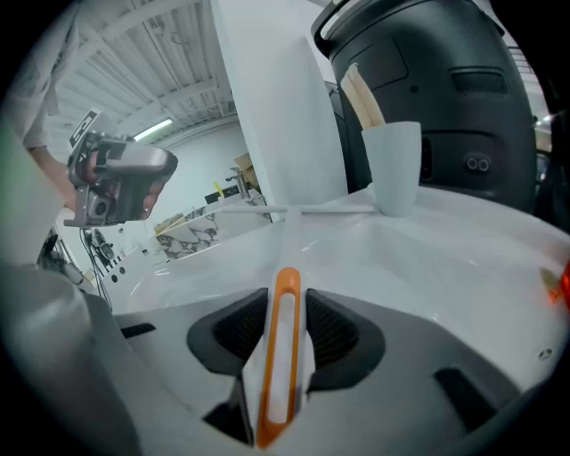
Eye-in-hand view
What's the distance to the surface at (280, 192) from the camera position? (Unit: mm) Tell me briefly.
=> Approximately 334mm.
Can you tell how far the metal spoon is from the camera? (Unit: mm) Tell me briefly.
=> I'd need a view that shows the metal spoon, and this one doesn't.
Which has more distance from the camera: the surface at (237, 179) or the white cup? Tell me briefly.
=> The surface at (237, 179) is the farther one.
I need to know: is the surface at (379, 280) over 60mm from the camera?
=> yes
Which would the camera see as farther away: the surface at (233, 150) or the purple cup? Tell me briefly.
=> I don't see a purple cup.
